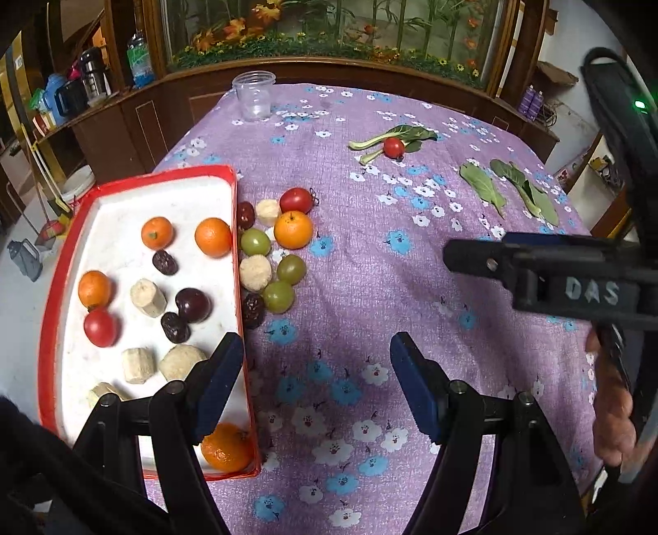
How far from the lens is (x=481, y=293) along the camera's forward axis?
0.220m

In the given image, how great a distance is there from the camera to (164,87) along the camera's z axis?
86.0 cm

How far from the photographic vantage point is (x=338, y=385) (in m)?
0.173

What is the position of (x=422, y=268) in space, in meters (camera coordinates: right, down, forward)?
(0.104, -0.002, 0.235)

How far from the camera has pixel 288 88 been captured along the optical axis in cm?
49.7

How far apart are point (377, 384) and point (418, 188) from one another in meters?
0.247

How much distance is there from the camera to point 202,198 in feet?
0.856

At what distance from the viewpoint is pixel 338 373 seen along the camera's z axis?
0.177 meters

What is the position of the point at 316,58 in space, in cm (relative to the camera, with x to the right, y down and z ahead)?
(0.2, -98.6, 88.4)

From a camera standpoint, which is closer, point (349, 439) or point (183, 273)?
point (349, 439)

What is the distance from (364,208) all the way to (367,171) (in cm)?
7.5

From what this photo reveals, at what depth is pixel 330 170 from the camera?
0.311 m

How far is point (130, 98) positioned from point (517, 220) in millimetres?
1525

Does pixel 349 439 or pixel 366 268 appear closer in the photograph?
pixel 349 439

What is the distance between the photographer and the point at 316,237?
246 millimetres

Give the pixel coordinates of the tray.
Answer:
(61, 263)

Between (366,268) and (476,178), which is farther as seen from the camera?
(476,178)

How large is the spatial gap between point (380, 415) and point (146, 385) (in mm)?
180
